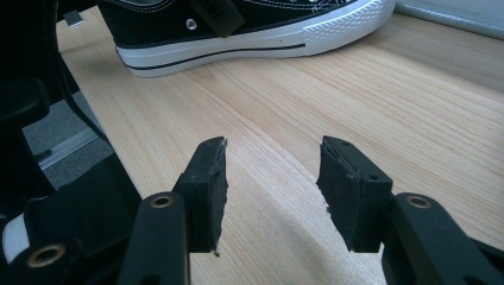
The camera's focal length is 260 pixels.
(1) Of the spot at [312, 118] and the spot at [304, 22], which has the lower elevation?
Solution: The spot at [312, 118]
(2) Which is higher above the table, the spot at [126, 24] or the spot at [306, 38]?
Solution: The spot at [126, 24]
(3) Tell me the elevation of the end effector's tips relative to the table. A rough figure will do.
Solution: 48 mm
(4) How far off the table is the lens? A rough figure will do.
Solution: 142 mm
